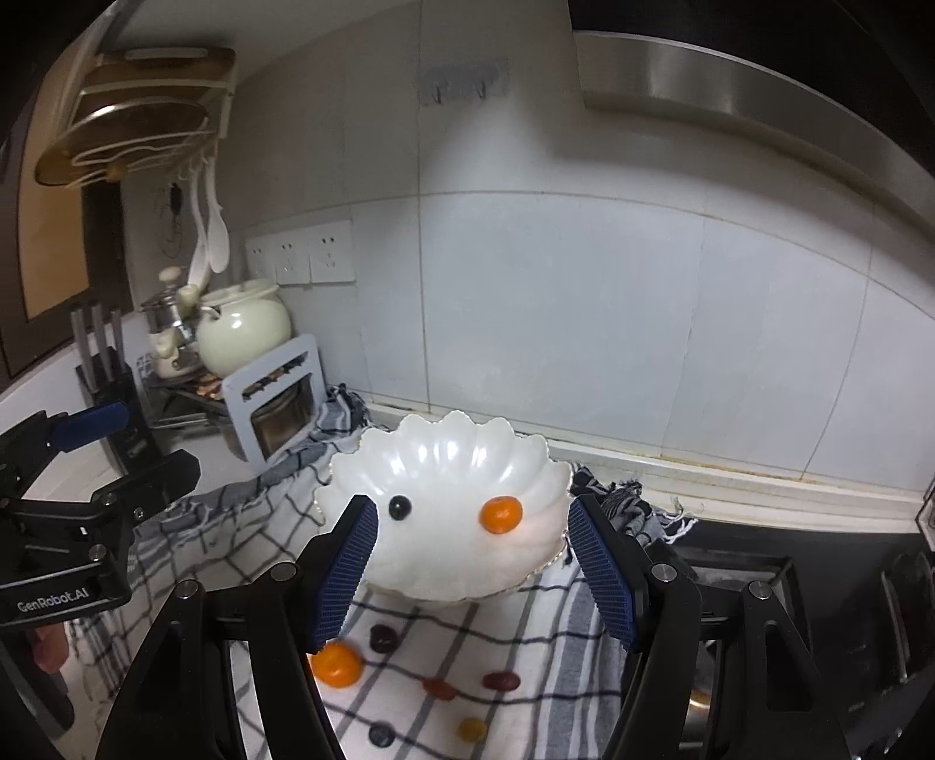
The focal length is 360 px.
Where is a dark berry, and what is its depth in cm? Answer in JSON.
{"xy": [398, 508], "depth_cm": 39.8}
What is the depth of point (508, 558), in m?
0.36
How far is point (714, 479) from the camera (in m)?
0.41
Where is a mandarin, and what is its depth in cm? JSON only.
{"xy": [501, 514], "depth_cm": 37.3}
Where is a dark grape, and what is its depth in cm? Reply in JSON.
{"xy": [381, 638], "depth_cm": 26.2}
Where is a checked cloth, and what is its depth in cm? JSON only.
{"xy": [526, 631], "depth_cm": 28.5}
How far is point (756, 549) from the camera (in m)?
0.29
